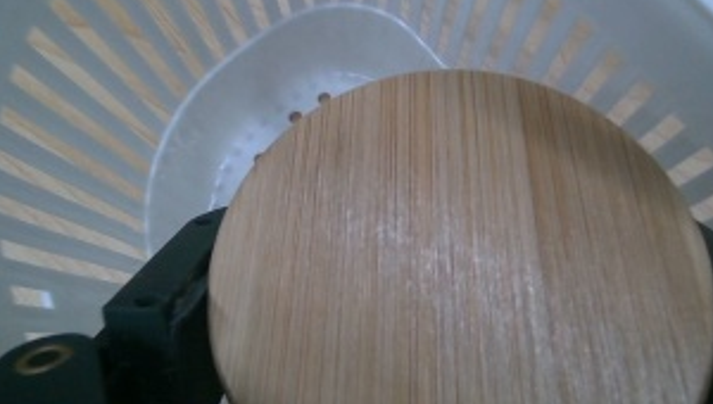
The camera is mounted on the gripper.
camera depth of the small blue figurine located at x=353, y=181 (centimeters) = No small blue figurine in this image
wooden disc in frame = 1
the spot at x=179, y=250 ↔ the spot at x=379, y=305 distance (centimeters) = 3
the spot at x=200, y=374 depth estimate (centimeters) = 7
